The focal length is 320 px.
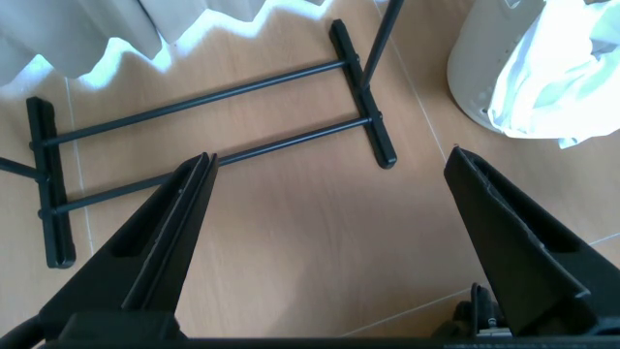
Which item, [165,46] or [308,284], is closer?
[308,284]

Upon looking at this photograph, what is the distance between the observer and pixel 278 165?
75.9 centimetres

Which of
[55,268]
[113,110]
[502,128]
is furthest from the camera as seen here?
[113,110]

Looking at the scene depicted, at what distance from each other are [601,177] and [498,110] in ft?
1.555

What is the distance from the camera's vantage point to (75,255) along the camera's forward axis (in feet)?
2.288

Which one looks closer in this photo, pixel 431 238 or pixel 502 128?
pixel 502 128

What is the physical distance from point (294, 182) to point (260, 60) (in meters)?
0.340

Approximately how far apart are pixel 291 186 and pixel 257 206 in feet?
0.296

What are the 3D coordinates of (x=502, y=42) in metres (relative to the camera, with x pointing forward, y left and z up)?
(0.546, -0.334, 0.228)

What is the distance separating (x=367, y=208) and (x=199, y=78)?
535 millimetres

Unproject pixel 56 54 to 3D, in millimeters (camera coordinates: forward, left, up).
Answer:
(690, 554, 262)

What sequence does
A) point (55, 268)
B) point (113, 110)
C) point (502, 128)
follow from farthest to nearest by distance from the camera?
1. point (113, 110)
2. point (55, 268)
3. point (502, 128)

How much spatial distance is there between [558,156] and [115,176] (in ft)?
3.534

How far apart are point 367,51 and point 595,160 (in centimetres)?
63.1

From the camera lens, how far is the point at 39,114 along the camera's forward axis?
2.441ft

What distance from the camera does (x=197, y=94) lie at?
801 millimetres

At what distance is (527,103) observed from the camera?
20.00 inches

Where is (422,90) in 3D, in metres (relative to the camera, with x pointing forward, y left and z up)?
(0.819, -0.295, 0.216)

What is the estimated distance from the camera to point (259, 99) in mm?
801

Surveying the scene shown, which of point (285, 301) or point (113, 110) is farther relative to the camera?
point (113, 110)

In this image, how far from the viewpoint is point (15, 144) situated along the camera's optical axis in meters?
0.754

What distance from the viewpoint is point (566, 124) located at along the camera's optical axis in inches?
19.68

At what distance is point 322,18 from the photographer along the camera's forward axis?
0.866m
